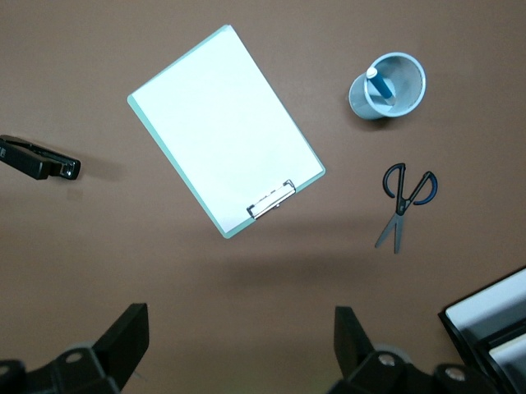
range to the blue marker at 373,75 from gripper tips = 0.395m
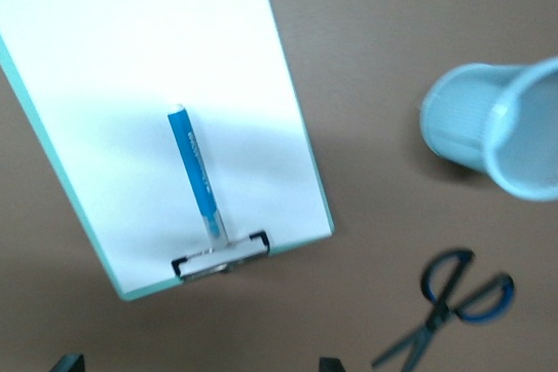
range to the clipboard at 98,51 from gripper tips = 0.273m
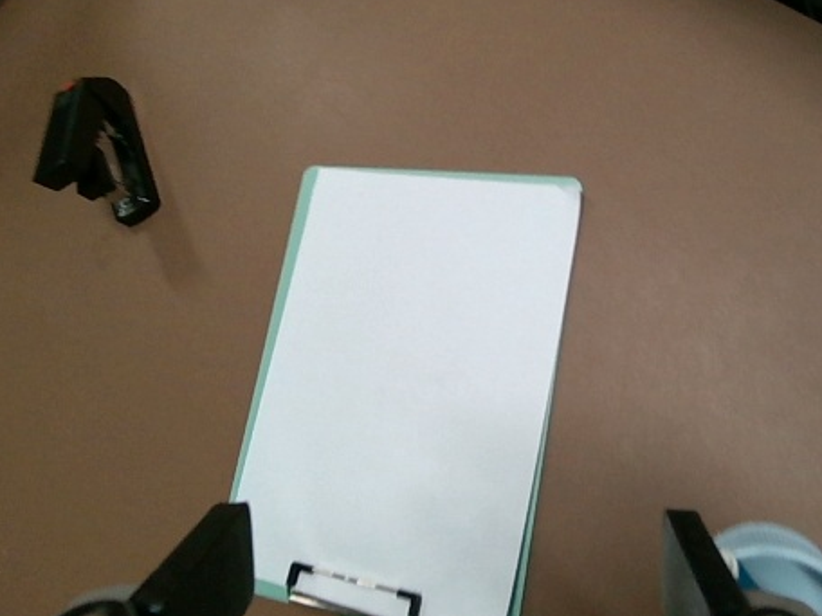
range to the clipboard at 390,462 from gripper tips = 0.313m
